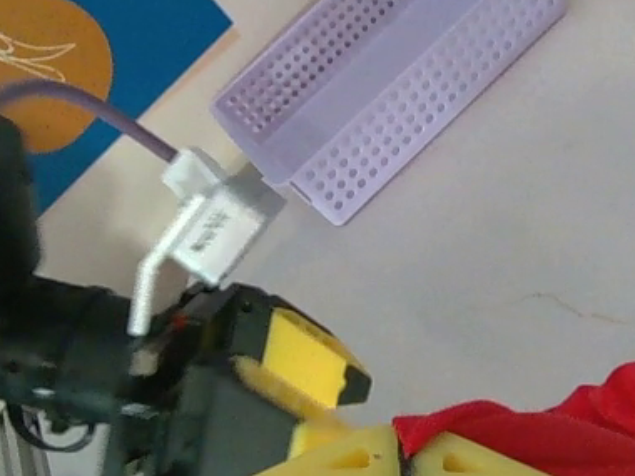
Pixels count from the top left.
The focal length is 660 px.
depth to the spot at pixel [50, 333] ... 11.3 inches
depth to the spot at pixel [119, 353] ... 11.2 inches
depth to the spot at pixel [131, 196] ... 30.6 inches
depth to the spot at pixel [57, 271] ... 30.3 inches
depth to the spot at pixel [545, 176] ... 19.8 inches
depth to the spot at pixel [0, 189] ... 9.9 inches
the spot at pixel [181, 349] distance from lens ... 11.2 inches
